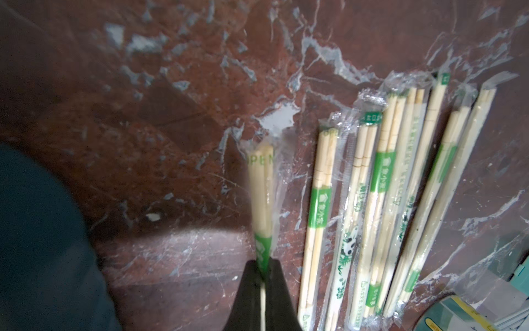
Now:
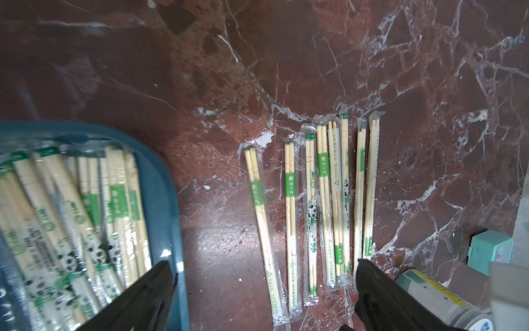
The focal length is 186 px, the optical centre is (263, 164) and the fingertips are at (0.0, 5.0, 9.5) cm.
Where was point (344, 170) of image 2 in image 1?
[415, 182]
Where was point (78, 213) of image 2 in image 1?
out of view
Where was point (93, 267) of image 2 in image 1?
out of view
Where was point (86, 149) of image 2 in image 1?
out of view
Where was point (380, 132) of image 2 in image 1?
[488, 115]
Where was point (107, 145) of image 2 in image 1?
out of view
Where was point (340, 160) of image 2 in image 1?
[412, 165]
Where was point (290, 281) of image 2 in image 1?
out of view
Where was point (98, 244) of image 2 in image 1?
out of view
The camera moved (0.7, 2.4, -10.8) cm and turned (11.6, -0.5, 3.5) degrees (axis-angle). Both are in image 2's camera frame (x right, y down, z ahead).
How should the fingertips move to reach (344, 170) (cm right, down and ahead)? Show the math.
Match in image 1: (415, 182)
Lens distortion: small
With the camera's turn undone = (415, 182) rotated by (-11.6, 0.5, -3.5) degrees = (425, 212)
Shift in x = 425 − 344 = 81 px
Pixels from centre = 425 − 263 = 162 px
Depth = (focal length × move right − pixels from centre × move ahead) / shift = (186 × 0.7 − 162 × (-10.8)) / 81 = (130.2 − (-1749.6)) / 81 = 1879.8 / 81 = 23.2 cm
Right of the camera = (x − centre x) × depth / focal length = (344 − 263) × 23.2 / 186 = 10.1 cm
Down from the camera = (y − centre y) × depth / focal length = (170 − 164) × 23.2 / 186 = 0.7 cm
Offset = (right, down, depth) − fingertips = (10.1, 0.7, 23.2) − (0.0, 5.0, 9.5) = (10.1, -4.3, 13.7) cm
Between the fingers? no
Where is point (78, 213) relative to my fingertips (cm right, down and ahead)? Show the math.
Match in image 1: out of view, so can't triangulate
Depth by eye ≈ 15.7 cm
Right of the camera ≈ -15.7 cm
Down from the camera ≈ 3.9 cm
Offset = (right, down, depth) − fingertips = (-15.7, 3.9, 15.7) − (0.0, 5.0, 9.5) = (-15.7, -1.1, 6.2) cm
Between the fingers? no
